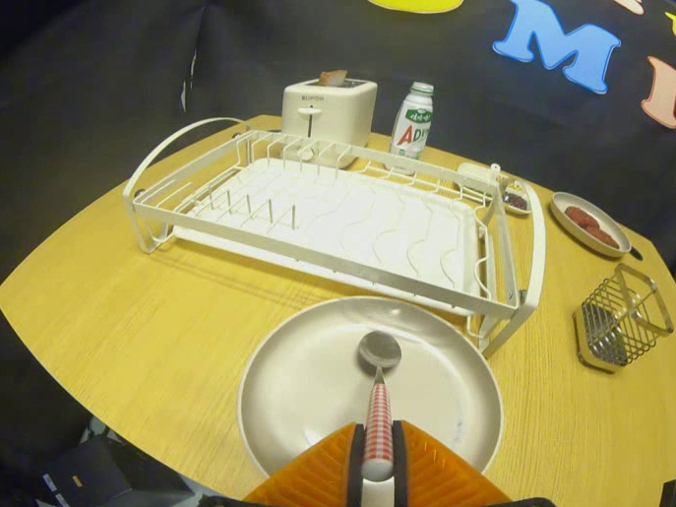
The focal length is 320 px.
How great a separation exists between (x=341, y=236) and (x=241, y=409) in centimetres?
25.2

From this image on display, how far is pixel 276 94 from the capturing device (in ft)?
2.767

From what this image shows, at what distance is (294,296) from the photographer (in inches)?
12.67

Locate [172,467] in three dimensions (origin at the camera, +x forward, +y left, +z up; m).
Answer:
(0.164, 0.133, -0.169)

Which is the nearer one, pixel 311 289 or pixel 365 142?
pixel 311 289

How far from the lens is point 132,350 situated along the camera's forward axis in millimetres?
250

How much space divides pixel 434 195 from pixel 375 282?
10.43 inches

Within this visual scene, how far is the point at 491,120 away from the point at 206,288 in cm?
85.0

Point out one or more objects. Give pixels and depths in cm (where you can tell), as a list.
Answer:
- spoon (379, 398)
- large round off-white plate (307, 388): 22.9 cm
- cream toaster (330, 110): 44.8 cm
- pale wooden table (141, 330): 27.1 cm
- small dark wire basket (622, 318)
- white wire dish rack (338, 220)

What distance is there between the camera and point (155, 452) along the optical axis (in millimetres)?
171

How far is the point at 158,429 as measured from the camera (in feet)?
0.619

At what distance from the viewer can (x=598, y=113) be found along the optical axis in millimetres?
609

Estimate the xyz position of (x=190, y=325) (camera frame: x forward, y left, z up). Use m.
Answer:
(0.282, 0.145, -0.073)

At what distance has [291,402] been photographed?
0.218m

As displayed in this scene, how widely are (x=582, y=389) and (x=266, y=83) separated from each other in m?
1.064

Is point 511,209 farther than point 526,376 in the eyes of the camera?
Yes

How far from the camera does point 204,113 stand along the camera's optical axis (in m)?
0.914

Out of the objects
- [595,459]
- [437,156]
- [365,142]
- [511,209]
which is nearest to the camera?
[595,459]
